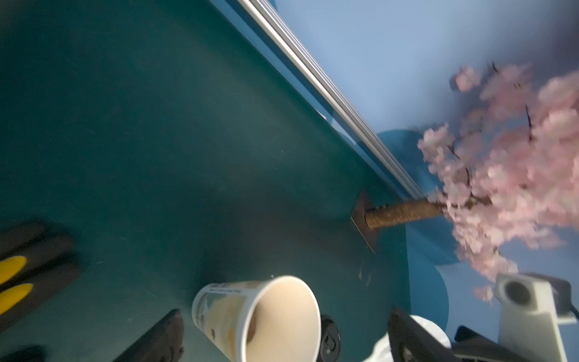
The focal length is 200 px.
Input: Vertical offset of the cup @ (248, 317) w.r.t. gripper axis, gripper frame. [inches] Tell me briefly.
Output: About 2.6 in down.
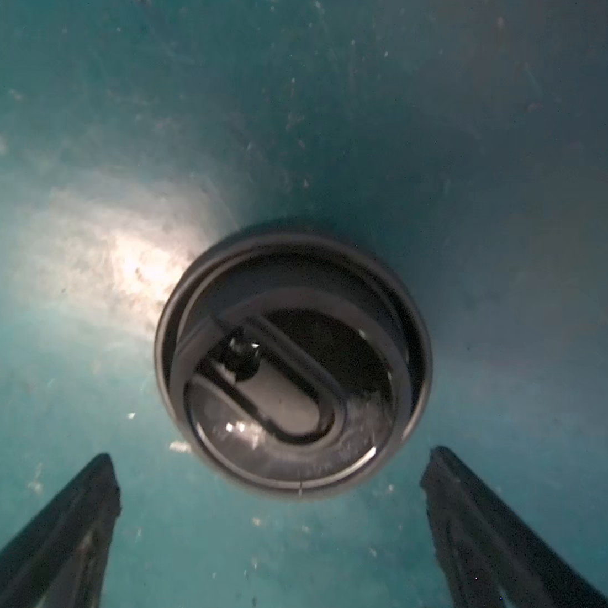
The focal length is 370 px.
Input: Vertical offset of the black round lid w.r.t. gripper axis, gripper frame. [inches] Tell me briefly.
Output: About 0.9 in up.
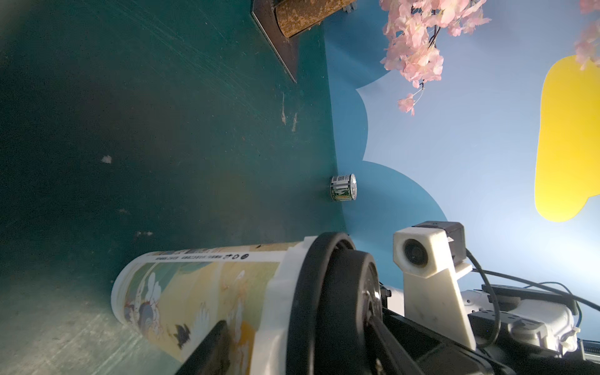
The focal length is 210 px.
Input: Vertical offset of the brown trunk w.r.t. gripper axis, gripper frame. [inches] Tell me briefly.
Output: About 7.1 in up.
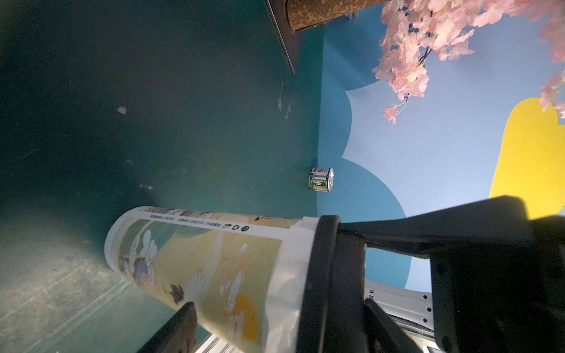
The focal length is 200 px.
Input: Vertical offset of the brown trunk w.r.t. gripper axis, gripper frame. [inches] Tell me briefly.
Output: About 7.3 in up.
